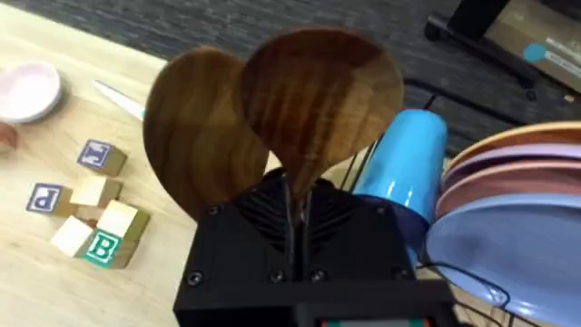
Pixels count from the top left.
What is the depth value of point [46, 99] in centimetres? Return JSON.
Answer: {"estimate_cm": 39.9}
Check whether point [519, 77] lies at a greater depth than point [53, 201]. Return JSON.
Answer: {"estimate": true}
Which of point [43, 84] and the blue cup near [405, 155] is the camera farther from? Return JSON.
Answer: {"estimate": "point [43, 84]"}
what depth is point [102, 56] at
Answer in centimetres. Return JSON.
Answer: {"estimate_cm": 43.4}
